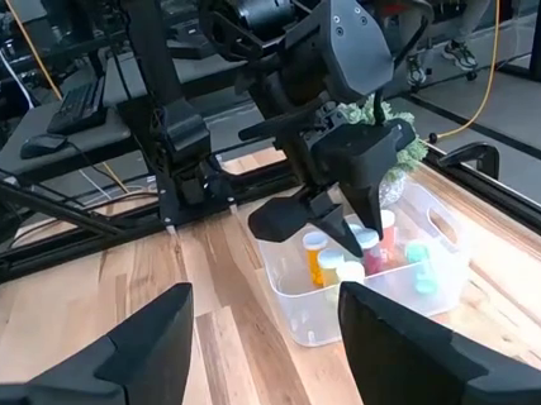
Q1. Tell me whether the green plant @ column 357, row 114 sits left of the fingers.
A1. No.

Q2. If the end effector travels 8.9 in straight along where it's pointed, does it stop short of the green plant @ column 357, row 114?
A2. Yes.

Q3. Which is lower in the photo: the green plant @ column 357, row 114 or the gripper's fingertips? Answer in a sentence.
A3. The gripper's fingertips are lower in the photo.

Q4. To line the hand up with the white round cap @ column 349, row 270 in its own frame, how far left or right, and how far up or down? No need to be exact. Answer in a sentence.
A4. The sideways and vertical offset from the gripper's axis to the white round cap @ column 349, row 270 is 0.10 m right and 0.13 m down.

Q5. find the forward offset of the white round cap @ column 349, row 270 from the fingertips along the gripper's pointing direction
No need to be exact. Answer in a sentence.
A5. The white round cap @ column 349, row 270 lies ahead of the gripper tips, along the gripper axis, by 0.26 m.

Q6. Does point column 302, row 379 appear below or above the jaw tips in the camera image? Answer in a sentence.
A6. Point column 302, row 379 appears below the jaw tips in the camera image.

